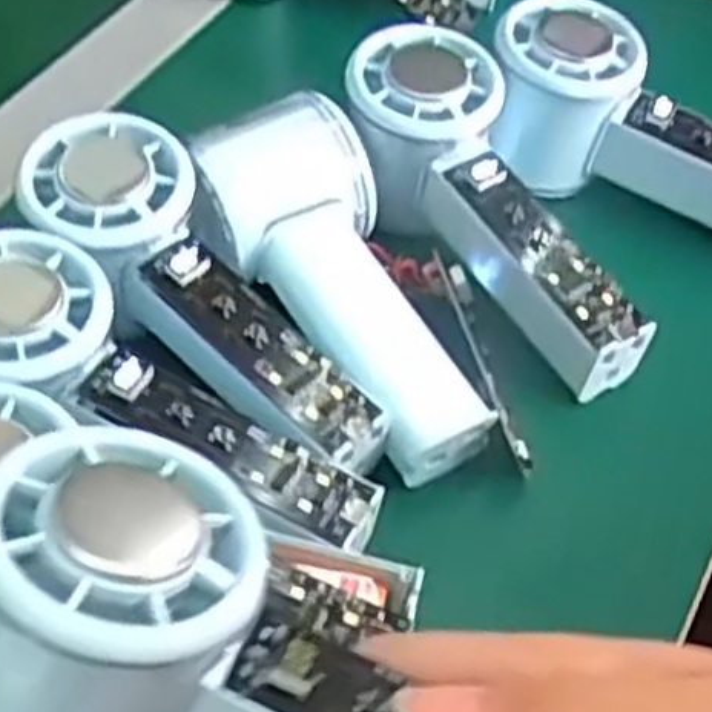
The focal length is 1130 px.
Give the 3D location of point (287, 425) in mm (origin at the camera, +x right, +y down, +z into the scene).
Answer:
(-21, 22, 351)

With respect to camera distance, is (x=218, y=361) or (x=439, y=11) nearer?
(x=218, y=361)

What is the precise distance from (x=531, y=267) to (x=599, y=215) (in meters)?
0.074

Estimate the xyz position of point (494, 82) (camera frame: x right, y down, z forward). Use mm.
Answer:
(51, -100, 424)

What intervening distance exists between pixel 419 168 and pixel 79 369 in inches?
5.97

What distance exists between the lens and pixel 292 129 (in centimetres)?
40.3

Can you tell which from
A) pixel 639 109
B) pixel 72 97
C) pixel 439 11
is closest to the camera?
pixel 639 109

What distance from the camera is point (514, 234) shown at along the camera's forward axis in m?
0.406

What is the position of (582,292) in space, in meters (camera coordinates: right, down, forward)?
(0.077, -0.021, 0.389)

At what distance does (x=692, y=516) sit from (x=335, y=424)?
0.129 meters

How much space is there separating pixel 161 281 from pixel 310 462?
0.267 ft

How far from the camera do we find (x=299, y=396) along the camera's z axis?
35.1cm

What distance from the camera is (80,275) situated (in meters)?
0.352

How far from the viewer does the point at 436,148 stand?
411mm

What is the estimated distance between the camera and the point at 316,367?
1.174ft

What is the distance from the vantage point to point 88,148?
0.381 meters

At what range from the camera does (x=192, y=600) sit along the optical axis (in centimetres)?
21.9

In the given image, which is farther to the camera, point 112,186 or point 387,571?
point 112,186

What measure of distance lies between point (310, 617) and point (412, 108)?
0.633ft

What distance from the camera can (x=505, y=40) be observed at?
1.416ft

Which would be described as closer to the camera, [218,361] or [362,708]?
[362,708]

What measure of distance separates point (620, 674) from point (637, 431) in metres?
0.180

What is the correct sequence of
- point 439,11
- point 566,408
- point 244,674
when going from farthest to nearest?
1. point 439,11
2. point 566,408
3. point 244,674
